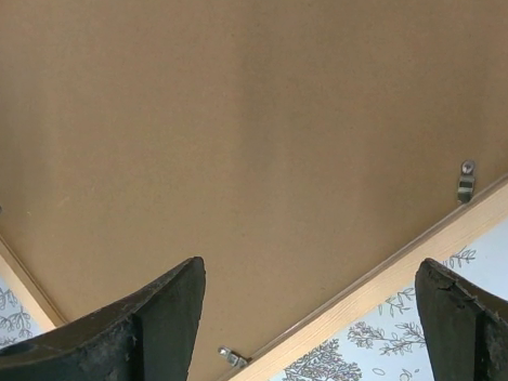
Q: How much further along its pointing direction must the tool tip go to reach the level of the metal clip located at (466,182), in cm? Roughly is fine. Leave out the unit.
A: 9
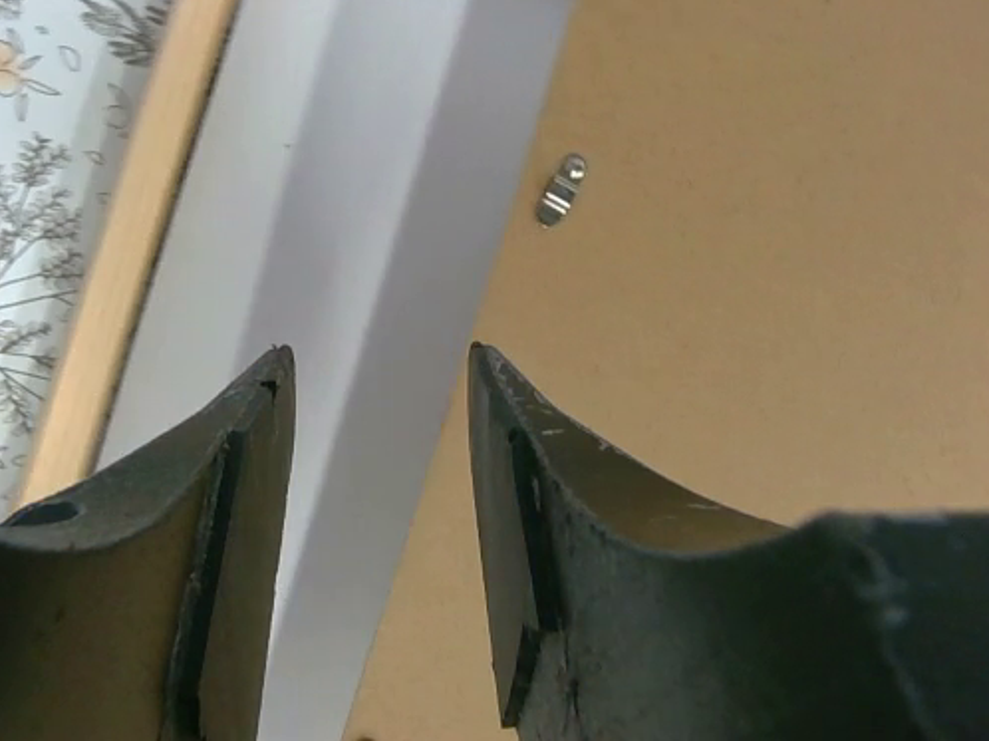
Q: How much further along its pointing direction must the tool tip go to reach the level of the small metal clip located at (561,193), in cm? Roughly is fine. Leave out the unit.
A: 8
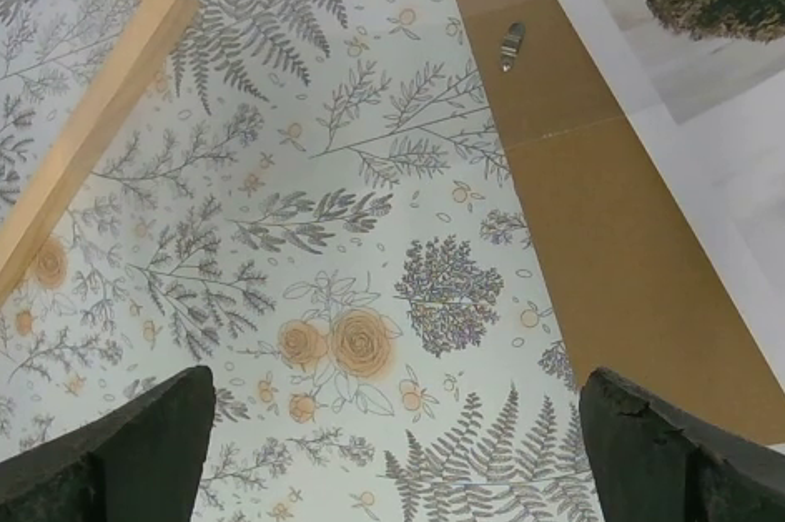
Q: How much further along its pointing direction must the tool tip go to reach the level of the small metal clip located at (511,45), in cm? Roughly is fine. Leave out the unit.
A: 22
